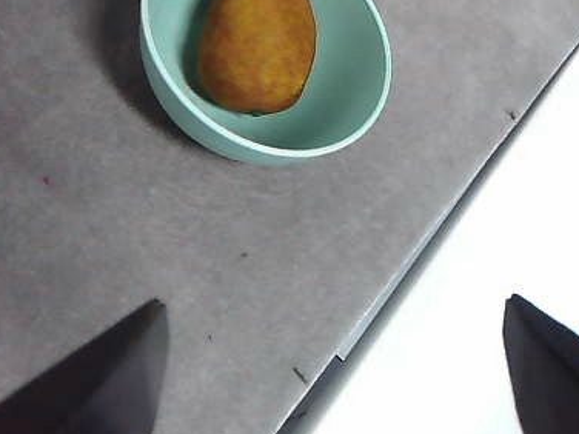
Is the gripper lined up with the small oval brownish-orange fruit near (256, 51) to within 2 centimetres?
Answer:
nope
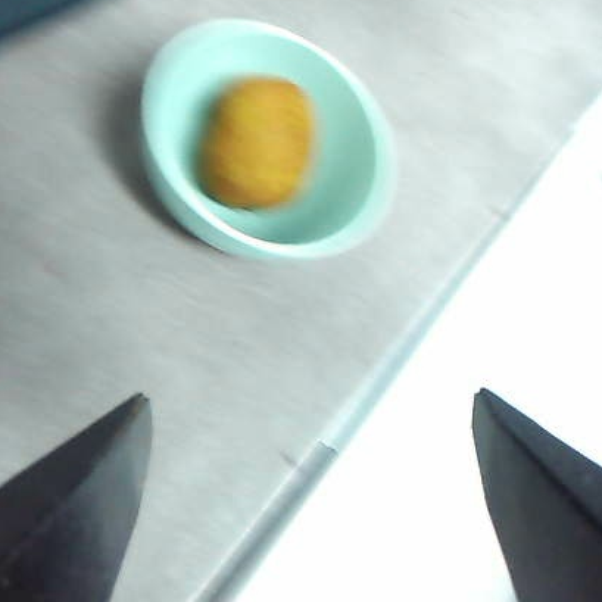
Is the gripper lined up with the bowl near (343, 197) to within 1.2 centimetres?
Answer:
nope
